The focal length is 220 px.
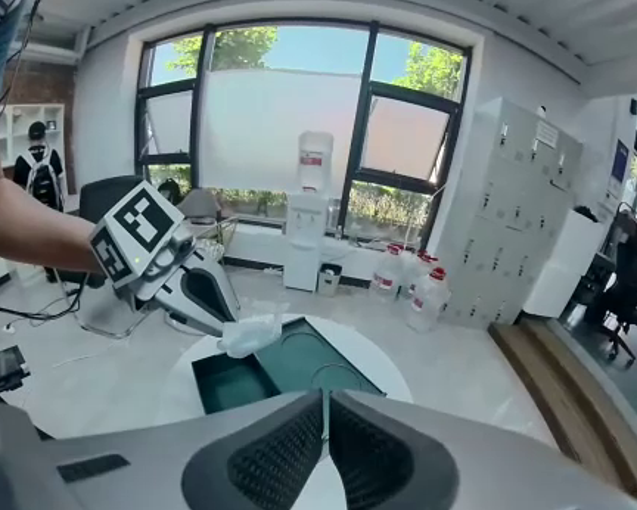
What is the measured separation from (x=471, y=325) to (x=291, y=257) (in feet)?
6.500

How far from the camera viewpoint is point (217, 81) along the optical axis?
2222 mm

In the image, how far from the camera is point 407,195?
2.417m

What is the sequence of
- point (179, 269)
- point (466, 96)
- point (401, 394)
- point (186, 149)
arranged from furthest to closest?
point (186, 149) > point (466, 96) > point (401, 394) > point (179, 269)

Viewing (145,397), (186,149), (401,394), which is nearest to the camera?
(401,394)

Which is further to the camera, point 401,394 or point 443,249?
point 443,249

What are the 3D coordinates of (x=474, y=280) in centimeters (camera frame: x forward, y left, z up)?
(179.4, -143.7, -21.5)

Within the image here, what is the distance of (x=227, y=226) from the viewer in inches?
94.66

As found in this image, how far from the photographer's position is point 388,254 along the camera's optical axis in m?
2.130

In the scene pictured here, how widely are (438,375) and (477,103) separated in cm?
249.0

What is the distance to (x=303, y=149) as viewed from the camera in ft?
6.152

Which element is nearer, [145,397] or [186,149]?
[145,397]

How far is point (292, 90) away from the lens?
2.190m

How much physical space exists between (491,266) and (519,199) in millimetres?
639

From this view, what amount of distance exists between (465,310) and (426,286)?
612 mm

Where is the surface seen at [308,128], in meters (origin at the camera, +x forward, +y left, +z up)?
(2.315, 0.110, 1.391)

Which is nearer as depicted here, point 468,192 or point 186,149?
point 468,192

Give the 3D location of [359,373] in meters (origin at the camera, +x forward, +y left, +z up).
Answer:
(0.398, -0.080, -0.234)

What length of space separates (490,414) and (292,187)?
9.222 feet

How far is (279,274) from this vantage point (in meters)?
2.510

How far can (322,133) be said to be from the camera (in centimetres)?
181.7

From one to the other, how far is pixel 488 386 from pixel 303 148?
249.8 centimetres

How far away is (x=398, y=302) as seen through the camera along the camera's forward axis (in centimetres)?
226.7
